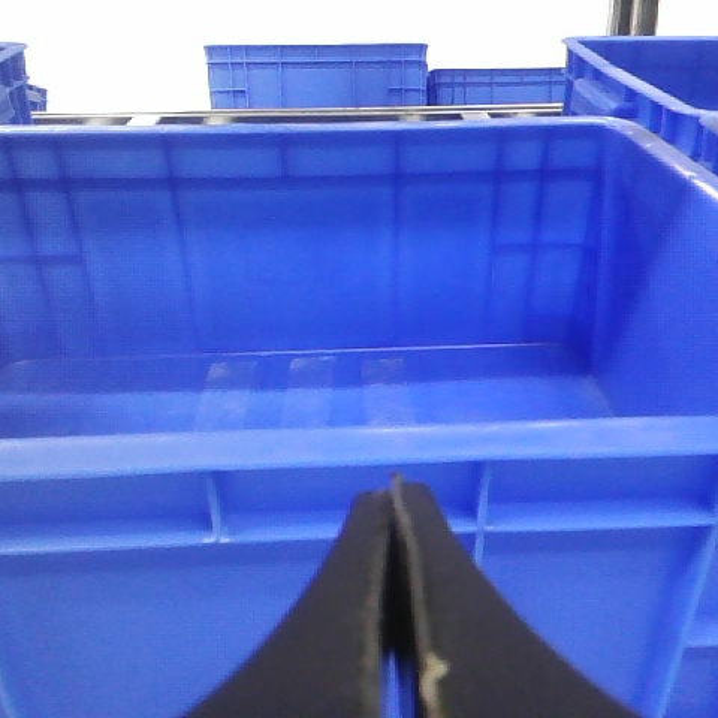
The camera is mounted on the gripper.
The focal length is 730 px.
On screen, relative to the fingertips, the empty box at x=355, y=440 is higher.
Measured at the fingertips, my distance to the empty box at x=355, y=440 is 60 millimetres.
